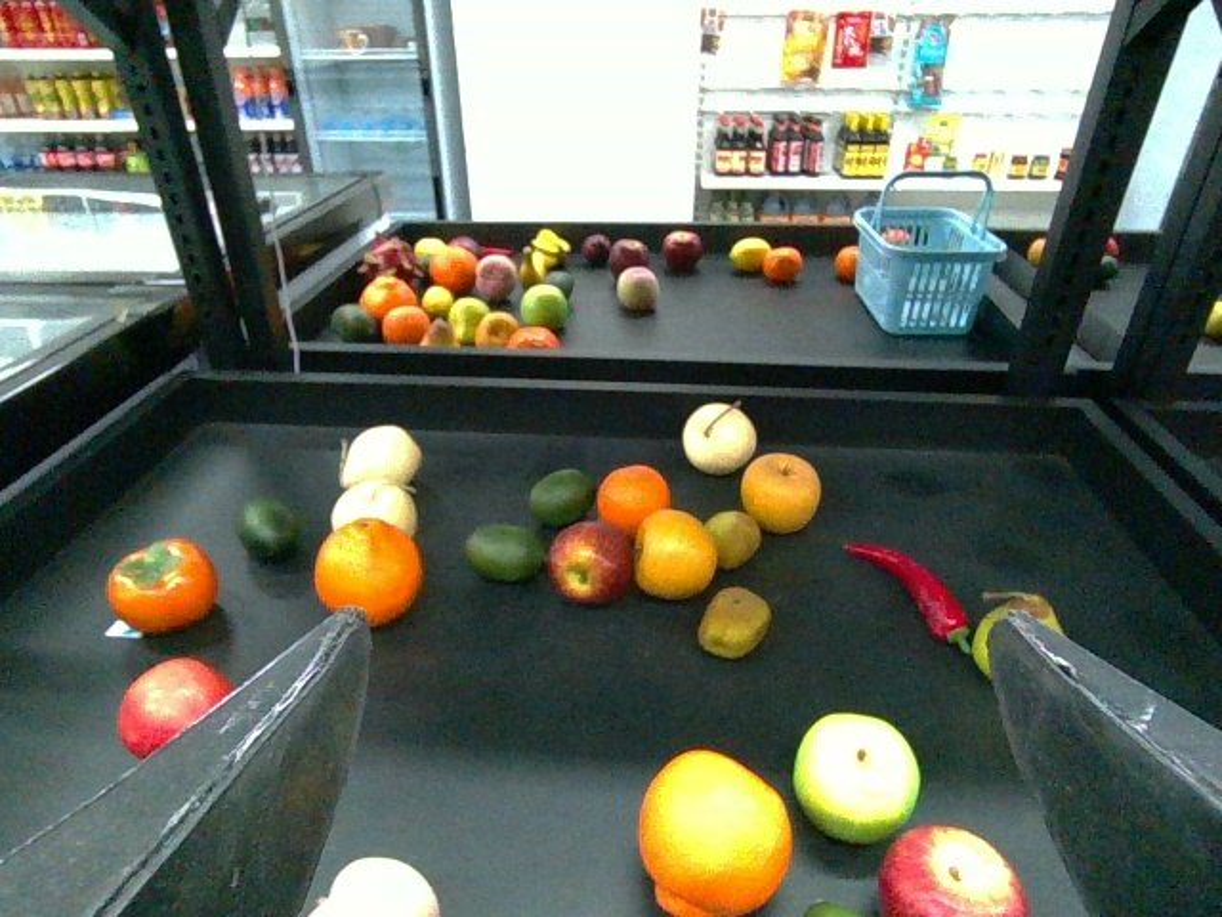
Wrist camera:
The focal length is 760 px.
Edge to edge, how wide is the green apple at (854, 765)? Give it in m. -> roughly 0.082 m
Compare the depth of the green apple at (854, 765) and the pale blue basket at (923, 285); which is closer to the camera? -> Pretty sure it's the green apple.
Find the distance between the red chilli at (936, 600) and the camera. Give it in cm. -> It's about 70.4 cm away.
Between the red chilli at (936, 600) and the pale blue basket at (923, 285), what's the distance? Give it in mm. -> Around 842 mm.
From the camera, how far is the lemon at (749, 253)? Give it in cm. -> Roughly 175.7 cm.
